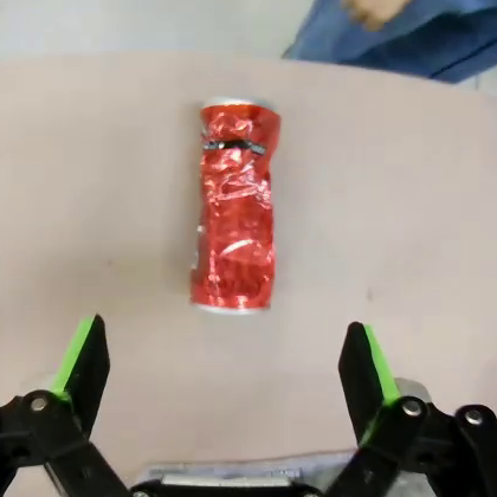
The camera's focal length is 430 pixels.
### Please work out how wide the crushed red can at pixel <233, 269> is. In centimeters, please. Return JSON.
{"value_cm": 4.2}

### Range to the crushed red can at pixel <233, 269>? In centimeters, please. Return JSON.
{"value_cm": 24.8}

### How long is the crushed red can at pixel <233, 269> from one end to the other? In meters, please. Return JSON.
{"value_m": 0.128}

